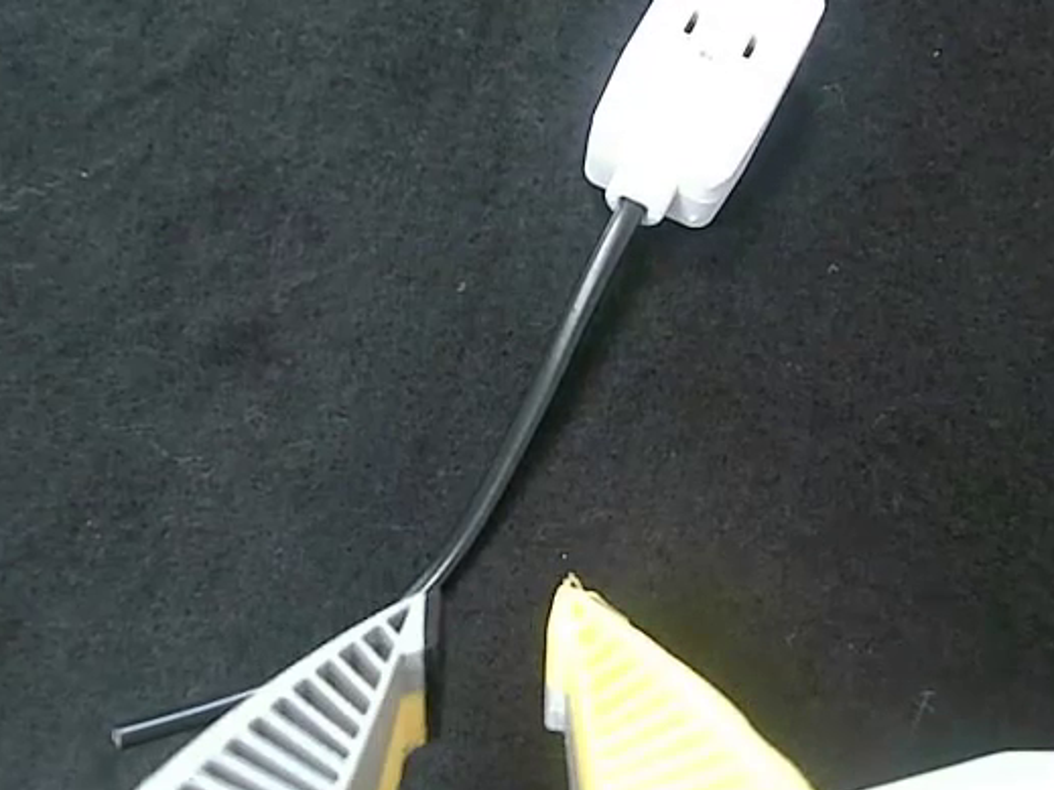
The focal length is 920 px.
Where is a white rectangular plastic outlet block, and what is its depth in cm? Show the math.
Pixel: (703, 76)
Edges: (623, 57), (766, 128)
Apparent size = √((766 - 623)² + (128 - 57)²) = 160 px
Actual size ≈ 3.0 cm
Distance from the camera = focal length · actual size / apparent size = 920 · 3.0 / 160 = 17.2 cm
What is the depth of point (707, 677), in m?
0.156
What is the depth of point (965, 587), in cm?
16.2
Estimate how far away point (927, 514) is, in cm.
16.6
